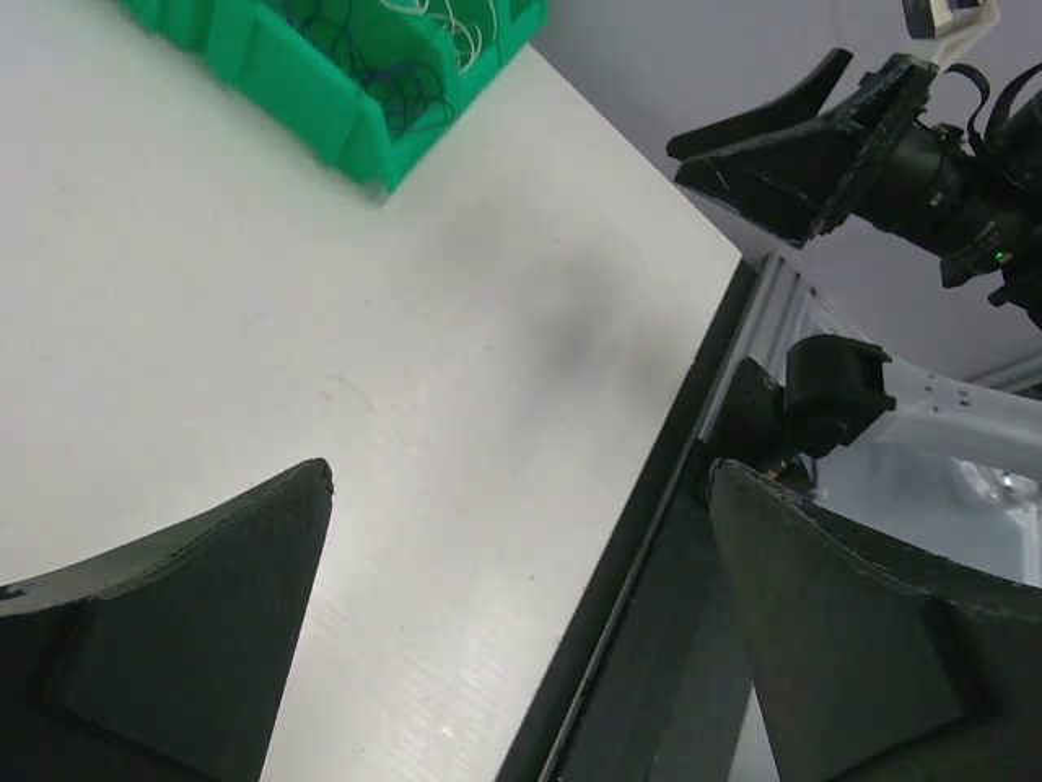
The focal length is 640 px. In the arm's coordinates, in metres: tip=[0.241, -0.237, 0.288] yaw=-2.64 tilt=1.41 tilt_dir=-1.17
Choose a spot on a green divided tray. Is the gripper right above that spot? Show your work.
Green divided tray: at (280, 49)
Going straight down, the gripper lands at: (264, 629)
Gap right in the image ~ -0.074 m (measured in the arm's xy plane; from this camera angle, the point appears right of the landing spot)
Gap up in the image ~ 0.368 m
Image right, in the arm's axes = (cos(yaw), sin(yaw)) = (cos(-2.64), sin(-2.64)) = (-0.877, -0.481)
Image up, in the arm's axes = (-sin(yaw), cos(yaw)) = (0.481, -0.877)
Move = gap right * image right + gap up * image up = -0.074 * (-0.877, -0.481) + 0.368 * (0.481, -0.877) = (0.242, -0.287) m
New position = tip + move = (0.241, -0.237) + (0.242, -0.287) = (0.483, -0.524) m
Distance to move = sqrt(0.242**2 + (-0.287)**2) = 0.375 m
Lined up (within 0.02 m)? 0.375 >= 0.02, so no
